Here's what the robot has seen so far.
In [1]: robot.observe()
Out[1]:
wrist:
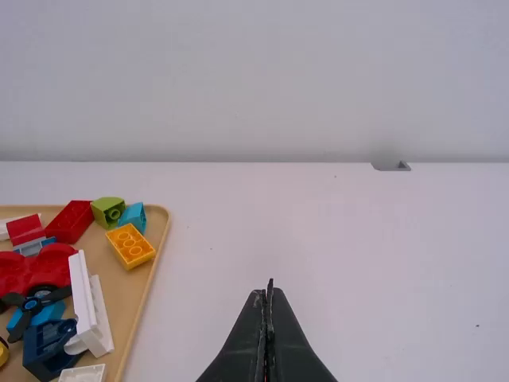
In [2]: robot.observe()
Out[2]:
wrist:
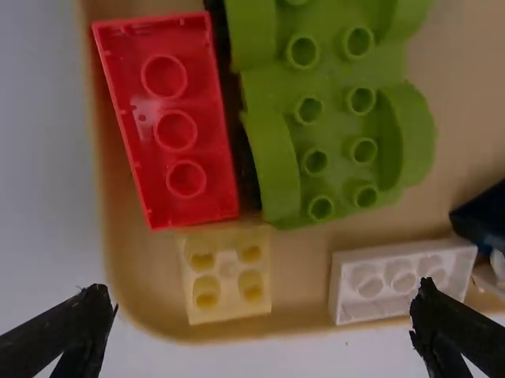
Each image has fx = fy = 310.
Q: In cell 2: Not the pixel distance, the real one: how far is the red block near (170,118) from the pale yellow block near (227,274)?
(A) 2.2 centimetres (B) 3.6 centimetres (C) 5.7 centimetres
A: (C)
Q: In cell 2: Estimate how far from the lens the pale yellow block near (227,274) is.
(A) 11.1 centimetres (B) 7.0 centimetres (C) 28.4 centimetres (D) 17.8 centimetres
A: (A)
